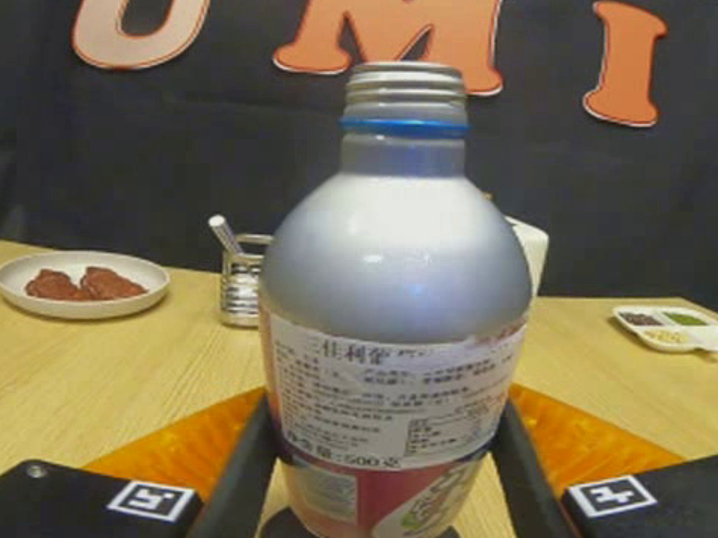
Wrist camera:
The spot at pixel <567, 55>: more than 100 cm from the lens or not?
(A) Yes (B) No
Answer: (B) No
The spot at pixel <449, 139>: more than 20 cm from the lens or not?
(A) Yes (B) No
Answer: (B) No
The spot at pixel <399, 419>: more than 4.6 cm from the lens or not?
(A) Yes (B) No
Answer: (A) Yes
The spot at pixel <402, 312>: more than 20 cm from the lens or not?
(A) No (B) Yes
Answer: (A) No
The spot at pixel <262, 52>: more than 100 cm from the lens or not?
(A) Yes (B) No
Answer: (B) No
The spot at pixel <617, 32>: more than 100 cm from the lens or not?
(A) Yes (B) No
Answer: (B) No
